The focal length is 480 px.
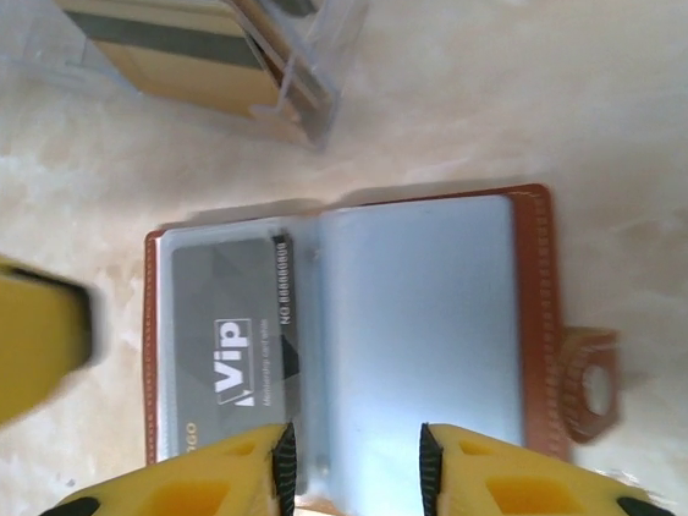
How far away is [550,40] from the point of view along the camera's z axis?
0.461 feet

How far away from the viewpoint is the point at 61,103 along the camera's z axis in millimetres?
243

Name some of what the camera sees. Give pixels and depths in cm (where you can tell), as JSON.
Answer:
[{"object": "brown card holder", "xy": [535, 311], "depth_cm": 13.0}, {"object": "grey VIP card", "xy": [227, 350], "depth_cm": 17.1}, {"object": "clear plastic box", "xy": [198, 40]}]

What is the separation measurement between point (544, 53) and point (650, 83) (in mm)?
30

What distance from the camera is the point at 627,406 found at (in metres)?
0.126

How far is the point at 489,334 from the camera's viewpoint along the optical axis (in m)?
0.132

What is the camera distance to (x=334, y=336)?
0.152 metres

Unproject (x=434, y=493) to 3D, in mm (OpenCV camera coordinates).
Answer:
(16, 41, 83)

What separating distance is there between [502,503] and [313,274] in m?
0.101

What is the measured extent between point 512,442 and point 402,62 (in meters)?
0.123

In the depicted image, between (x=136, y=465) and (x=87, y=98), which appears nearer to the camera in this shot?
(x=136, y=465)

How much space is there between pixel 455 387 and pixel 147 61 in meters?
0.152

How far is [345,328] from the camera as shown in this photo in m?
0.151

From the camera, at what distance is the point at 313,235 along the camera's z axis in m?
0.161

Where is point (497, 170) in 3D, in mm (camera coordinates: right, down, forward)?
(47, -27, 145)

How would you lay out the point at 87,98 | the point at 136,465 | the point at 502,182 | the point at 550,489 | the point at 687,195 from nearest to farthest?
the point at 550,489, the point at 687,195, the point at 502,182, the point at 136,465, the point at 87,98

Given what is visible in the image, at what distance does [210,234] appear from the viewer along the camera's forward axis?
0.179 m

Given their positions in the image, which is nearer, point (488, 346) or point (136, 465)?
point (488, 346)
